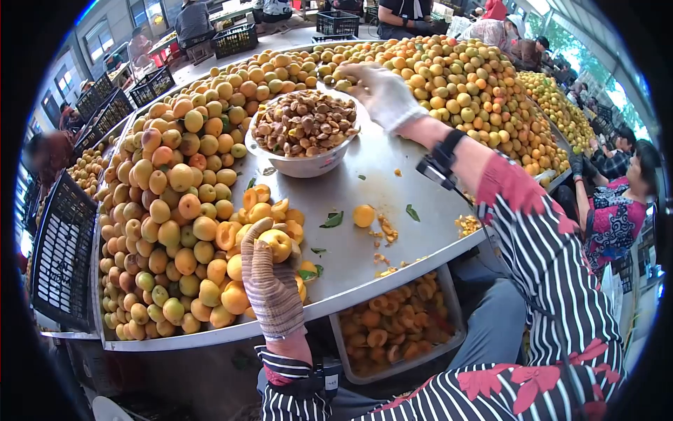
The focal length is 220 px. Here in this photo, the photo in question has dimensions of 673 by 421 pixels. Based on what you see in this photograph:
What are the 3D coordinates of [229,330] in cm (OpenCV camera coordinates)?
(-20.5, 20.4, 31.0)

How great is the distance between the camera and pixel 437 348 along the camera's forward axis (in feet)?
1.595

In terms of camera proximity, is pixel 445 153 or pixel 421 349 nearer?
pixel 445 153

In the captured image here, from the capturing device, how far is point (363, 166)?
0.548 meters

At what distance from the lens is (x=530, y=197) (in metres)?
0.177

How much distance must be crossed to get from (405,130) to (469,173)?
108mm

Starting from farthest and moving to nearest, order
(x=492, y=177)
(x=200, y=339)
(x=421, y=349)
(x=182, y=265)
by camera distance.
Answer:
(x=421, y=349) → (x=182, y=265) → (x=200, y=339) → (x=492, y=177)

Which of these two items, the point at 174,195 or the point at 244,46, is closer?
the point at 174,195

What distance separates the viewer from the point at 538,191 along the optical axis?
170 mm

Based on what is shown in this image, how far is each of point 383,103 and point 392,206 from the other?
0.260 metres

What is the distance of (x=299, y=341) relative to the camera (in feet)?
0.862

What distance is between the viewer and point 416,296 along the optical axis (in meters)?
0.553

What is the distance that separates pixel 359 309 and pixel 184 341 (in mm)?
438

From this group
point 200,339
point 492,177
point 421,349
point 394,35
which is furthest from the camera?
point 394,35

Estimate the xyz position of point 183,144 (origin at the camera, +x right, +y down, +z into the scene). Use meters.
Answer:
(-0.370, -0.169, 0.379)

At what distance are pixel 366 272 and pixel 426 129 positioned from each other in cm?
28.8

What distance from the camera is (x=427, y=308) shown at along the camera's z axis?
53.7 cm

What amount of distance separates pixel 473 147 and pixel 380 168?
32.2 centimetres

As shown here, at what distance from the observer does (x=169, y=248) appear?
33.7cm

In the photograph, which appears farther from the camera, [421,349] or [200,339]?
[421,349]

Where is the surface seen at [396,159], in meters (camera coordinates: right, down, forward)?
(0.146, -0.158, 0.562)

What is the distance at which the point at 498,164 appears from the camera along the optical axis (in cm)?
20.6

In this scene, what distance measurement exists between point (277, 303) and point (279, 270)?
59 millimetres
